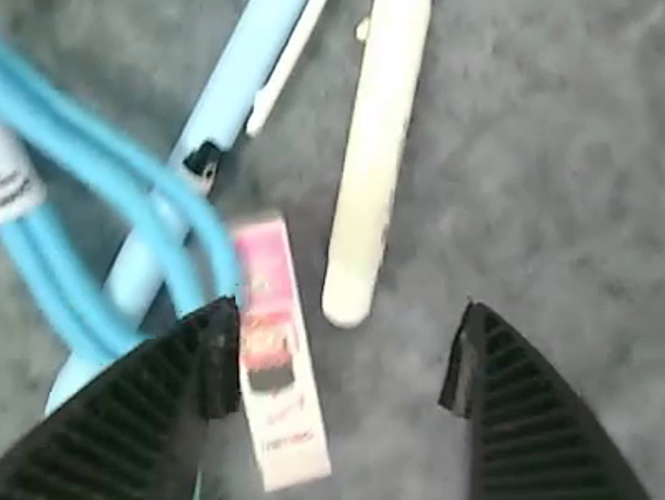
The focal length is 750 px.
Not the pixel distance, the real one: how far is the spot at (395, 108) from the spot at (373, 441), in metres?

Around 0.082 m, point to point.

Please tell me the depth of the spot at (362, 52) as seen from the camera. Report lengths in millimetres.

Roughly 163 mm from the viewpoint.

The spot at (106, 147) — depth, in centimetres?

About 14.6 cm from the camera.

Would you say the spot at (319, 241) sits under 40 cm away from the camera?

yes

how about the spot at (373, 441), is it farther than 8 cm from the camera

yes

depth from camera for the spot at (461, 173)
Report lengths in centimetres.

17.3 cm, roughly.

